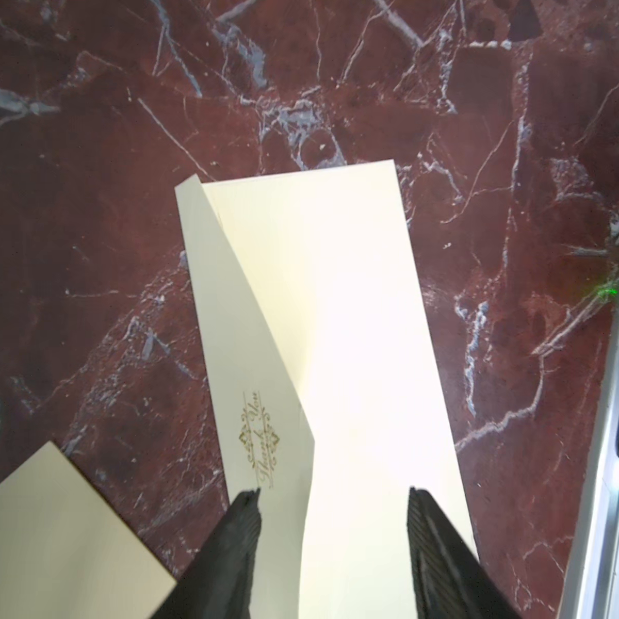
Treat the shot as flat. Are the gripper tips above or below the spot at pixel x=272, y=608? In the shot, the gripper tips are above the spot at pixel x=272, y=608.
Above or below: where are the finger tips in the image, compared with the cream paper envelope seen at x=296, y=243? In the image, the finger tips are below the cream paper envelope seen at x=296, y=243.
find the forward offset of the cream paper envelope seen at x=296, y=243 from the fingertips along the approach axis Projected onto the approach axis, the distance from the fingertips to the cream paper envelope seen at x=296, y=243 comes to 10.6 cm.
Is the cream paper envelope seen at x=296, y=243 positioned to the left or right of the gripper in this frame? To line up with the cream paper envelope seen at x=296, y=243, the gripper must shift left.
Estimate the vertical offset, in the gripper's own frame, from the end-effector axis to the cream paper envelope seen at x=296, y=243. The up/down move of the end effector in its own frame that lines it up with the cream paper envelope seen at x=296, y=243 is 3.7 cm up.
